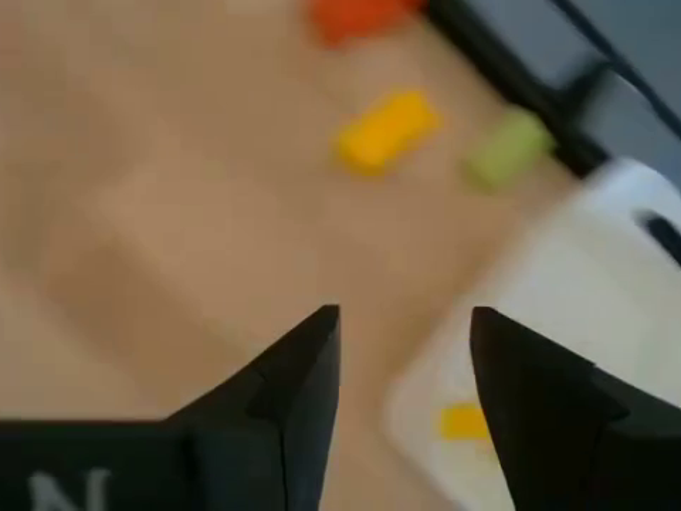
The small yellow block at (382, 134) — how far ahead of the fingertips along the approach axis?
Answer: ~7.7 inches.
Before grasping, in my camera's picture, do I need to go up or down to point straight at the small yellow block at (382, 134)?
Answer: Up.
